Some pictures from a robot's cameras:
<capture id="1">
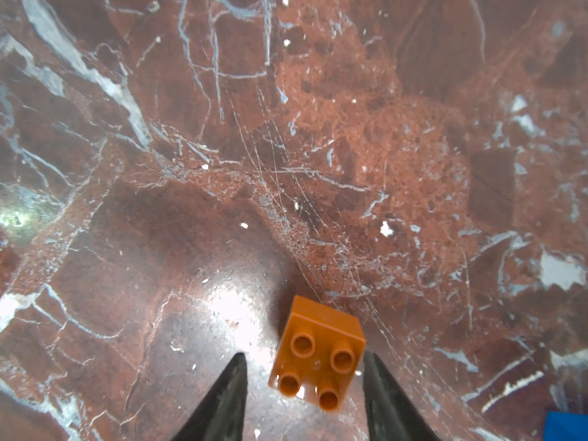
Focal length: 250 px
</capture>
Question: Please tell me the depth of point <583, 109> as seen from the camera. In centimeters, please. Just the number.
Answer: 9.9

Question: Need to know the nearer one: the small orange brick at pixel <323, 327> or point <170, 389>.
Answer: small orange brick at pixel <323, 327>

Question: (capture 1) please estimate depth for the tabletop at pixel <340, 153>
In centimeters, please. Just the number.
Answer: 11.0

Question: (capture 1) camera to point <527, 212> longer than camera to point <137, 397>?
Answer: no

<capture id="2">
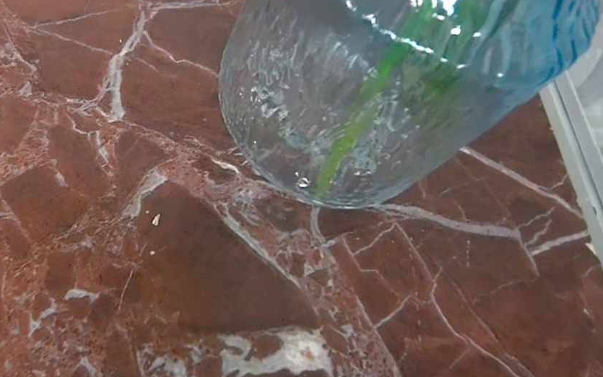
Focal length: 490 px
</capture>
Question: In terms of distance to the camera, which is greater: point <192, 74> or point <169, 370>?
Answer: point <192, 74>

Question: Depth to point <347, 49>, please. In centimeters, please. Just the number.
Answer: 19.3

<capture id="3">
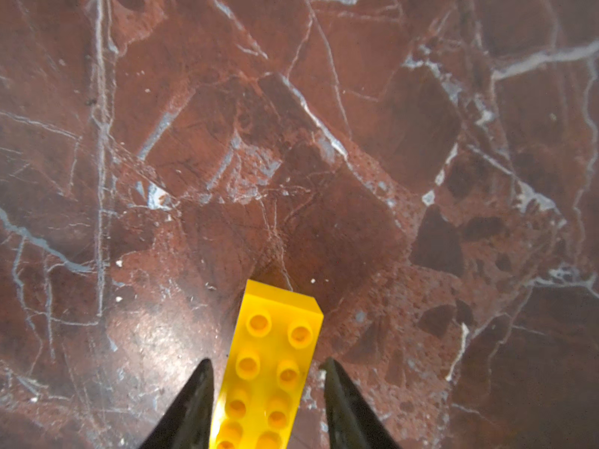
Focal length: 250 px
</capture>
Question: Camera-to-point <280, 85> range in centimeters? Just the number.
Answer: 10.9

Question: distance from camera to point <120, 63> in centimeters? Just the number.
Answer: 9.8

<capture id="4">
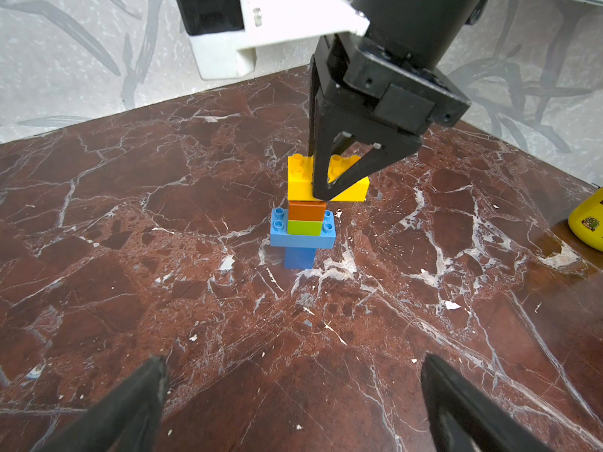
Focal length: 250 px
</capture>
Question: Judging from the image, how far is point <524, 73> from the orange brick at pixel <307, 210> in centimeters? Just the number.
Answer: 59.6

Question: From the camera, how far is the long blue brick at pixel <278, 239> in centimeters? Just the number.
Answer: 24.7

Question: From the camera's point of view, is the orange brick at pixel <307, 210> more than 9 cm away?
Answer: yes

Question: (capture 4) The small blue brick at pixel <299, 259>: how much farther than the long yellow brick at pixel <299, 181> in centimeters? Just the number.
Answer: 7.6

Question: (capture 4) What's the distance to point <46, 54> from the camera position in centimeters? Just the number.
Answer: 37.2

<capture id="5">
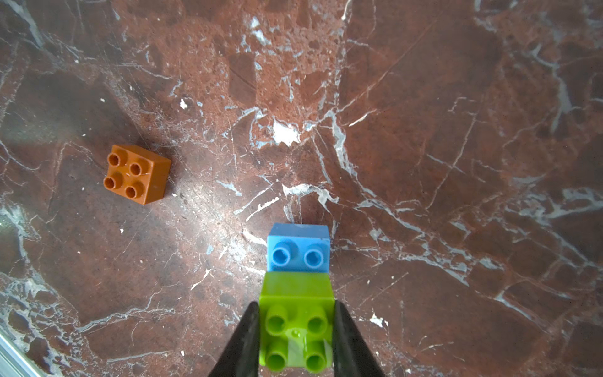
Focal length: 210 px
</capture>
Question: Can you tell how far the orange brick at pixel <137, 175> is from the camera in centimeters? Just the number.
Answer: 14.5

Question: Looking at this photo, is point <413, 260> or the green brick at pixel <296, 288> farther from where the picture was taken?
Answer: point <413, 260>

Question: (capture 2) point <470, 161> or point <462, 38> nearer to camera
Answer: point <462, 38>

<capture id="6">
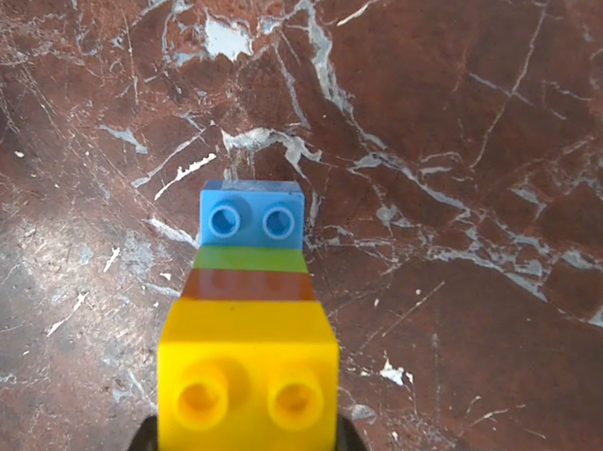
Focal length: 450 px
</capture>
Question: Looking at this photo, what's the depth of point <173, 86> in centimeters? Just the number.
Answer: 18.0

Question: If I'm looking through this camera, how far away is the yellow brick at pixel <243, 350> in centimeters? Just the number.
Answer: 8.1

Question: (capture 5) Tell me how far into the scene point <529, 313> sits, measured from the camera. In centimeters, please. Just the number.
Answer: 16.1

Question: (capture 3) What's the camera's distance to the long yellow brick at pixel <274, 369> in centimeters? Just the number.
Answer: 9.6

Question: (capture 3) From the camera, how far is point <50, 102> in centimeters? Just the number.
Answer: 9.5

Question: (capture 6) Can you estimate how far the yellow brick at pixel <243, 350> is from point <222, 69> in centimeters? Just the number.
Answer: 13.0

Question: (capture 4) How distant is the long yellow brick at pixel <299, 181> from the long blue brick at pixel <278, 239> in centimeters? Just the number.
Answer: 6.8

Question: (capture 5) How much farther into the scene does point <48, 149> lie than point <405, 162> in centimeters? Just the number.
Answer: 2.4

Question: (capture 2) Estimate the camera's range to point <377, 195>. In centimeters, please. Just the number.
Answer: 26.5

